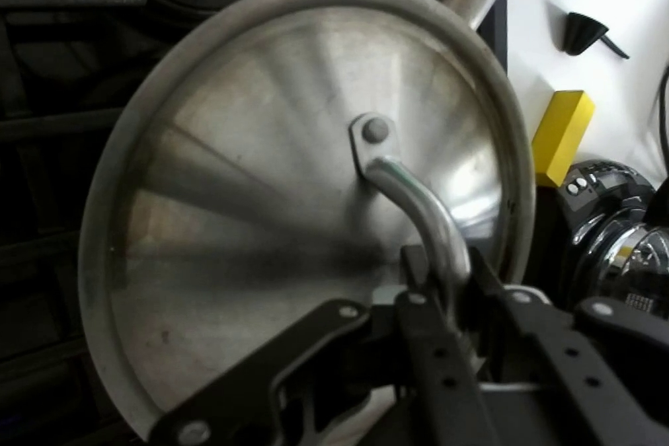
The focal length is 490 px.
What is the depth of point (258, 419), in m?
0.087
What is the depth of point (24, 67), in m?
0.207
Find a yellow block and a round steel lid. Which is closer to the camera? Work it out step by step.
Yellow block: at (565, 121), depth ≈ 41.5 cm
Round steel lid: at (239, 226), depth ≈ 16.0 cm
Depths: 16.0 < 41.5
Closer: round steel lid
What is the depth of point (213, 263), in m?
0.160
